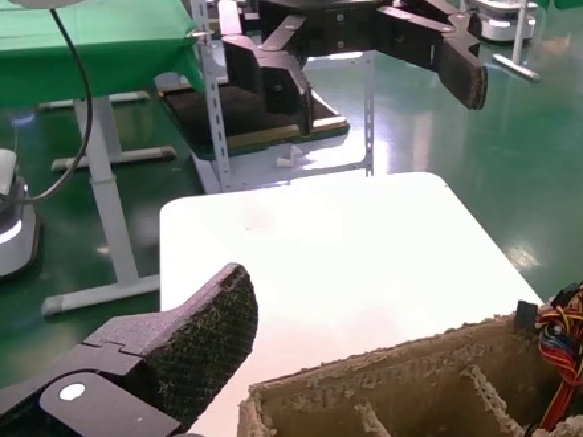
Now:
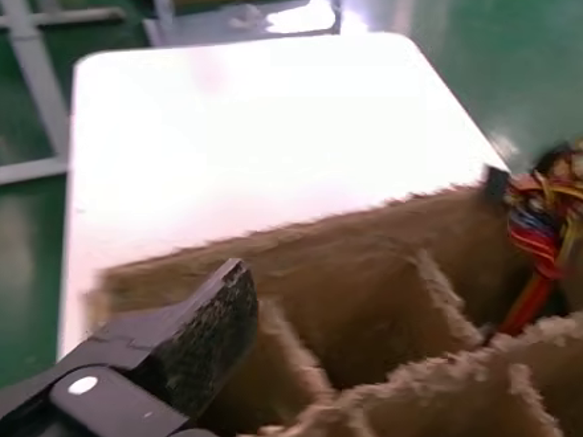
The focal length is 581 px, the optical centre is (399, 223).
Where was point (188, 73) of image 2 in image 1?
[252, 213]
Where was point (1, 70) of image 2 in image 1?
[69, 206]
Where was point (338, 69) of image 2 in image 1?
[379, 204]
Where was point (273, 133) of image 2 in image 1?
[327, 263]
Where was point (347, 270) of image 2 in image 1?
[417, 383]
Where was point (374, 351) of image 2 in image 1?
out of view
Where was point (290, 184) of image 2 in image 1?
[345, 308]
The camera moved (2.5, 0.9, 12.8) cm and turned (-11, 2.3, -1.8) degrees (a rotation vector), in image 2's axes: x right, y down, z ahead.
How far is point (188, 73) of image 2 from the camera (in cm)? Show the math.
Same point in image 1: (252, 213)
Lens distortion: small
Without the rotation = (252, 213) rotated by (11, -2.3, 1.8) degrees = (225, 94)
Shift in x = 225 - 188 = 37 px
Pixels from centre = 225 - 399 = -174 px
Depth = (focal length × move right - pixels from centre × move ahead) / shift = (581 × 2.5 - (-174) × 12.8) / 37 = (1452.5 - (-2227.2)) / 37 = 3679.7 / 37 = 99.5 cm
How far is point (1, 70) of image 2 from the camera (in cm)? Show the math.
Same point in image 1: (69, 206)
Lens distortion: small
Without the rotation = (69, 206) rotated by (11, -2.3, 1.8) degrees = (31, 79)
Shift in x = 31 - 1 = 30 px
Pixels from centre = 31 - 399 = -368 px
Depth = (focal length × move right - pixels from centre × move ahead) / shift = (581 × 2.5 - (-368) × 12.8) / 30 = (1452.5 - (-4710.4)) / 30 = 6162.9 / 30 = 205.4 cm
